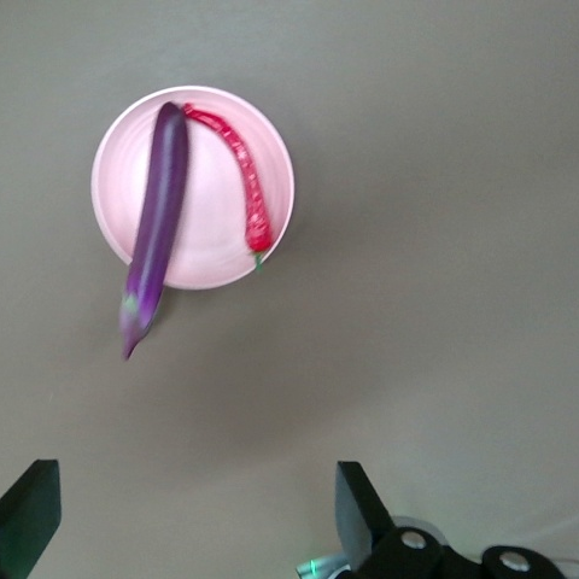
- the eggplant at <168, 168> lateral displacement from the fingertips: left 1.9 inches
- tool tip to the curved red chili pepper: 13.0 inches
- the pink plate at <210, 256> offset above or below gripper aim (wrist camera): up 2.9 inches
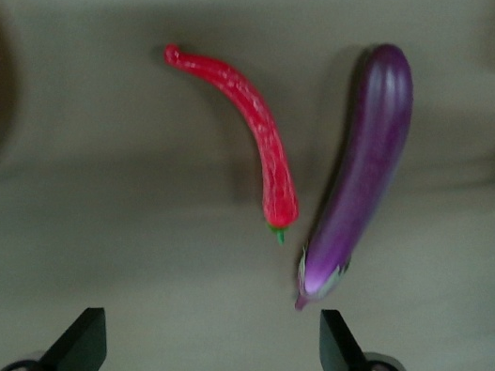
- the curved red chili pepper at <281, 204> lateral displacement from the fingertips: right 1.7 inches
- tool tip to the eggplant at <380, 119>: 6.8 inches
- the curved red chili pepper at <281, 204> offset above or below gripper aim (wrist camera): up 1.3 inches
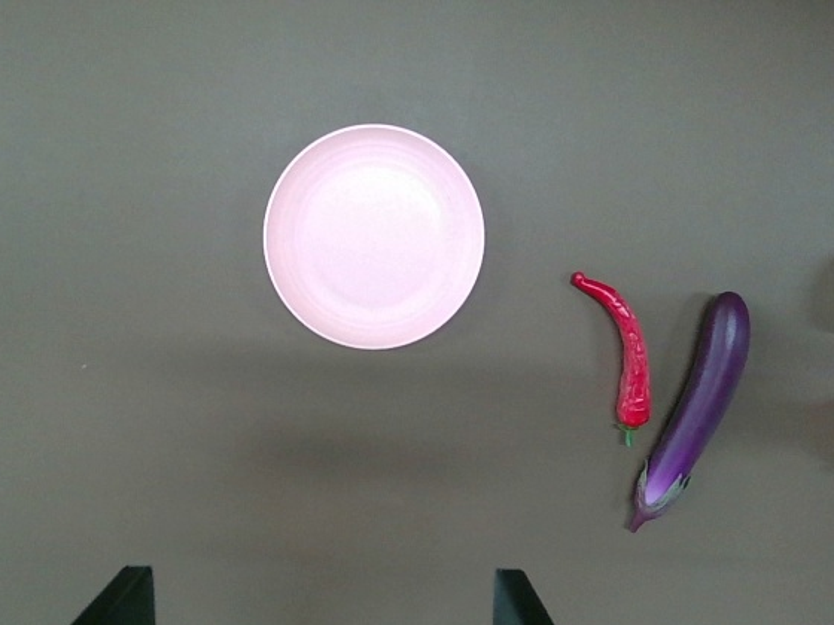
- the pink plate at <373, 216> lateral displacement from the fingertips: right 0.8 inches
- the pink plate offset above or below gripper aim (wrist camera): up 6.5 inches
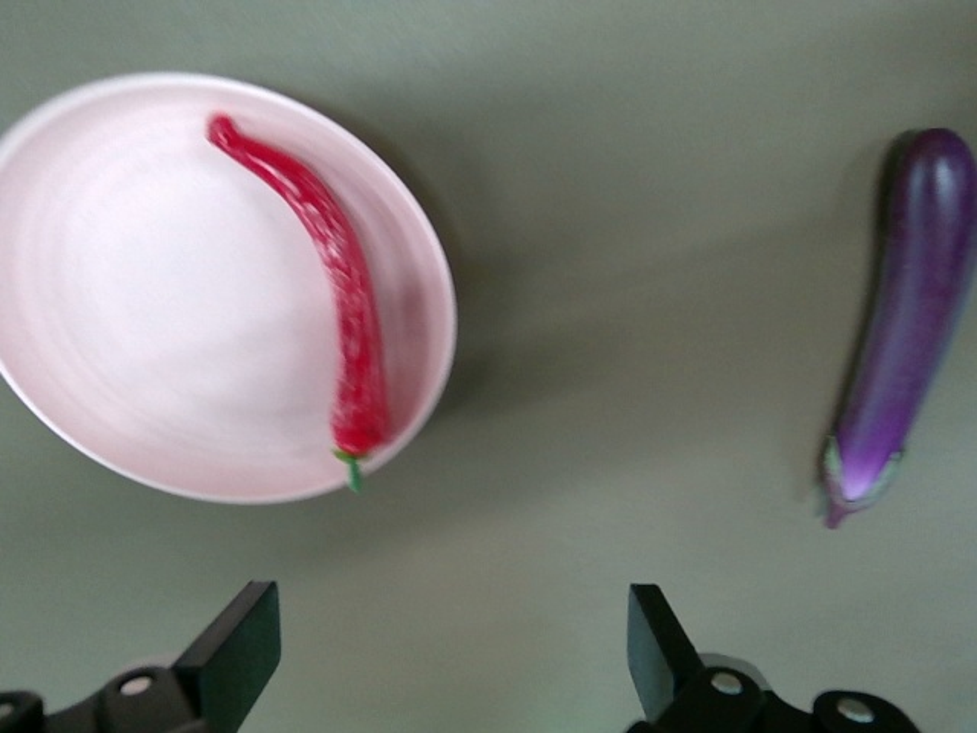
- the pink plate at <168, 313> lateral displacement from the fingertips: left 5.5 inches
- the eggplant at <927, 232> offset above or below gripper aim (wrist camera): up 4.7 inches
